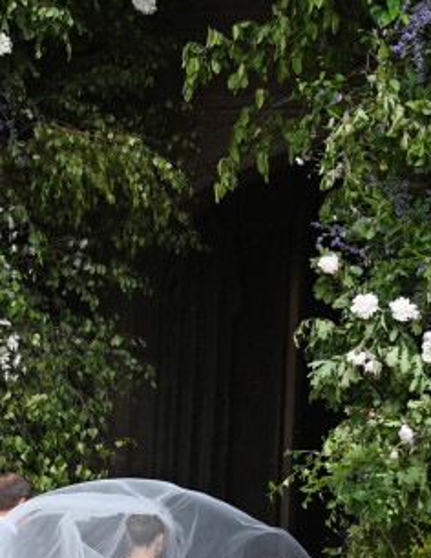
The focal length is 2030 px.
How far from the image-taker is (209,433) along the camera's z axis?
1028cm

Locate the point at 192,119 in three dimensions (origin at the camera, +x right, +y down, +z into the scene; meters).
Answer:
(-0.11, -0.76, 9.61)

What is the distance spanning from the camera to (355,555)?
279 inches

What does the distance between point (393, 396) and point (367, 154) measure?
34.7 inches

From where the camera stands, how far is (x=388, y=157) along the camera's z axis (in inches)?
286

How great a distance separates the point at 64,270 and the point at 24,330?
1.66ft

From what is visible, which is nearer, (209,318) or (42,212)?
(42,212)

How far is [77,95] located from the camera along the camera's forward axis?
8973 millimetres

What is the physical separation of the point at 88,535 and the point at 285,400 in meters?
3.82

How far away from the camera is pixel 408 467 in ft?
22.5

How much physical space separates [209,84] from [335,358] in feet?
9.30

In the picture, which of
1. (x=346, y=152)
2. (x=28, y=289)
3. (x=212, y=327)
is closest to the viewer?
(x=346, y=152)

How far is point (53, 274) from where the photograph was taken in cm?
886

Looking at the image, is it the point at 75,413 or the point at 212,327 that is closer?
the point at 75,413

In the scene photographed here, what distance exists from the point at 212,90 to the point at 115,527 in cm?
337

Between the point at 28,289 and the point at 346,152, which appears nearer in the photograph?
the point at 346,152

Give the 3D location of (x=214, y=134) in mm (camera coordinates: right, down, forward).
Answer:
(-5, -692, 9686)

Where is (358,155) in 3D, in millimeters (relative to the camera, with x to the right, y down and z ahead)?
(511, -439, 7262)

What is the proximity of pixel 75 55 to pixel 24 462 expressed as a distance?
78.0 inches

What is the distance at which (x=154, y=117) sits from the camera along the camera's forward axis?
30.5ft

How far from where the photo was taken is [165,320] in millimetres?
10144

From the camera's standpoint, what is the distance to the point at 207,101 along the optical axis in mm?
9657

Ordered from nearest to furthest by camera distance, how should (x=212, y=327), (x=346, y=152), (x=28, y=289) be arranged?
(x=346, y=152)
(x=28, y=289)
(x=212, y=327)
